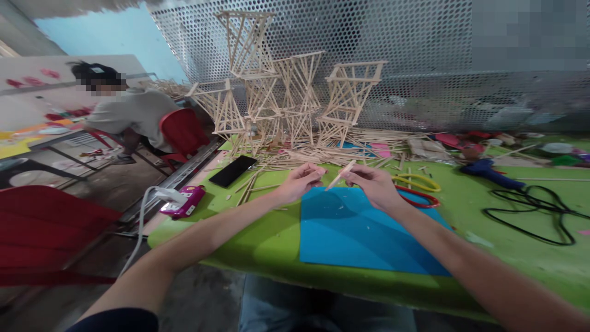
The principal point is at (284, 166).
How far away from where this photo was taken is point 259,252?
28.0 centimetres

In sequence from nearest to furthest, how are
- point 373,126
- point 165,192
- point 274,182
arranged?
point 165,192
point 274,182
point 373,126

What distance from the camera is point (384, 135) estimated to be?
0.580 meters

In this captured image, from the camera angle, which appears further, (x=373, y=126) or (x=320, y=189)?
(x=373, y=126)

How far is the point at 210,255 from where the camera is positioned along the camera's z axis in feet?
0.928

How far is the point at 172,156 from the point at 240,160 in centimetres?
116.2

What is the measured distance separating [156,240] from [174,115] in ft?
4.166

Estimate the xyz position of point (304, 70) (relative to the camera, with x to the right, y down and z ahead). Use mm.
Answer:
(57, -366, 415)

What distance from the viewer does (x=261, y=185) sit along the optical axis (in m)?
0.423

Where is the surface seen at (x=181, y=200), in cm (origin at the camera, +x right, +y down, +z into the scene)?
(-24.7, 10.7, 34.5)

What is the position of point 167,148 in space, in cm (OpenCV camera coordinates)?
(-99.8, -19.6, 122.9)

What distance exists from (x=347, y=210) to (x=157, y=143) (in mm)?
1508

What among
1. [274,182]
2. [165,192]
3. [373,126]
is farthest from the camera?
[373,126]

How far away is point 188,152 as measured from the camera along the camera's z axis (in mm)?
1380

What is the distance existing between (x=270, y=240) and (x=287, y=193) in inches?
4.98

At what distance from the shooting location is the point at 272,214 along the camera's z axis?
1.141 ft

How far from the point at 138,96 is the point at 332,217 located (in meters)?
1.510

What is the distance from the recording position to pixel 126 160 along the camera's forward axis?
1.442 m

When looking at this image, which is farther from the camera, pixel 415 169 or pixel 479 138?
pixel 479 138

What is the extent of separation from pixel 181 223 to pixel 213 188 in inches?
5.11

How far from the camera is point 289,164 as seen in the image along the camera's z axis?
48.8 centimetres

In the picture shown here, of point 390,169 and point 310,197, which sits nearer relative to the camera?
point 310,197

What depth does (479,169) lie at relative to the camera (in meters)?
0.414
